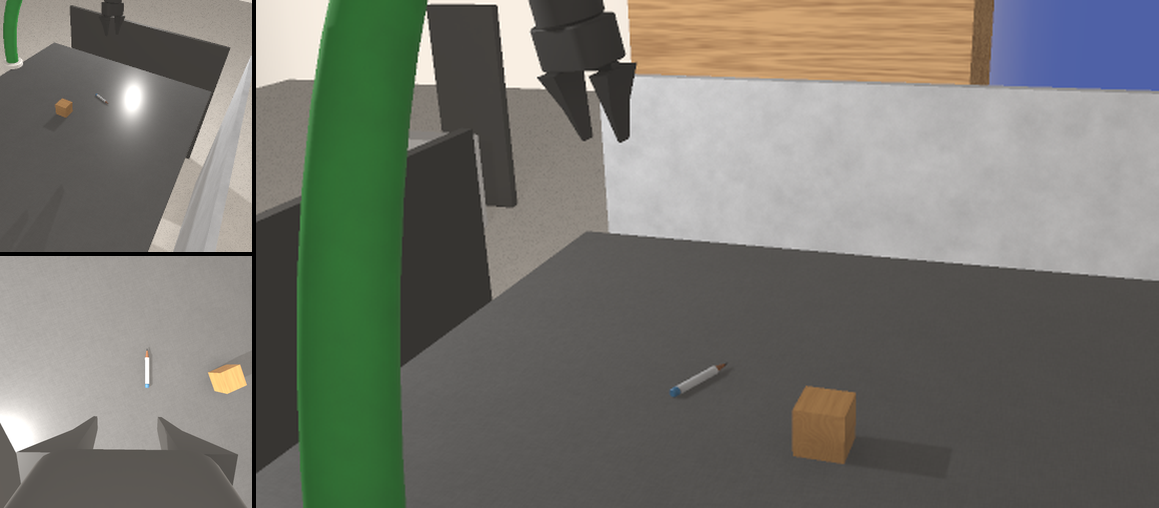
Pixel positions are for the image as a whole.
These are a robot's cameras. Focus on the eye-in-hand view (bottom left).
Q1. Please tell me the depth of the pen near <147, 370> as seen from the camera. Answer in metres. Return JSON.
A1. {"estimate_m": 0.41}

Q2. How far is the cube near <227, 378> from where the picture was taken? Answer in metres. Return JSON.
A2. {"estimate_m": 0.39}

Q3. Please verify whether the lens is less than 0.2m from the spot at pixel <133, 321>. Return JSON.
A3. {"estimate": false}

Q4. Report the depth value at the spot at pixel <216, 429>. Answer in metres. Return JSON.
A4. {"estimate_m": 0.45}

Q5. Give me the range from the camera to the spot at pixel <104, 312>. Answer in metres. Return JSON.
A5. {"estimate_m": 0.40}

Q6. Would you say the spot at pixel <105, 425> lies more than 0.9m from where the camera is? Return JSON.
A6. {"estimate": false}

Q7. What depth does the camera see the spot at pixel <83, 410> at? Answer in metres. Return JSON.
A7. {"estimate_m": 0.41}

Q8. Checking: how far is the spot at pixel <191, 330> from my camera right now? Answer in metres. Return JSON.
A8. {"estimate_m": 0.42}

